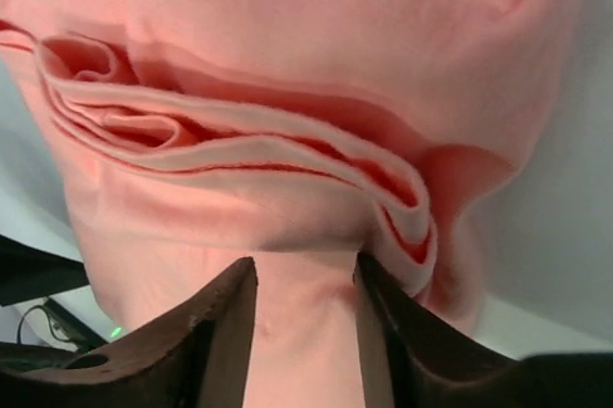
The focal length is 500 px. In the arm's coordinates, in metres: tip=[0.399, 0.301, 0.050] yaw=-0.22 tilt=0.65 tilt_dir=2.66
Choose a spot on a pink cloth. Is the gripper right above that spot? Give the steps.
Pink cloth: pixel (290, 80)
Going straight down, the gripper lands at: (313, 256)
Error right in the image ≈ -0.003 m
Error up in the image ≈ 0.059 m
Image right, in the arm's axes = (cos(yaw), sin(yaw)) = (cos(-0.22), sin(-0.22)) = (0.976, -0.218)
Image up, in the arm's axes = (-sin(yaw), cos(yaw)) = (0.218, 0.976)
Move = error right × image right + error up × image up = -0.003 × (0.976, -0.218) + 0.059 × (0.218, 0.976) = (0.010, 0.058) m
Goal = tip + move = (0.399, 0.301) + (0.010, 0.058) = (0.409, 0.359) m
Distance to move = √(0.010² + 0.058²) = 0.059 m
Lined up (within 0.02 m)? 0.059 ≥ 0.02, so no
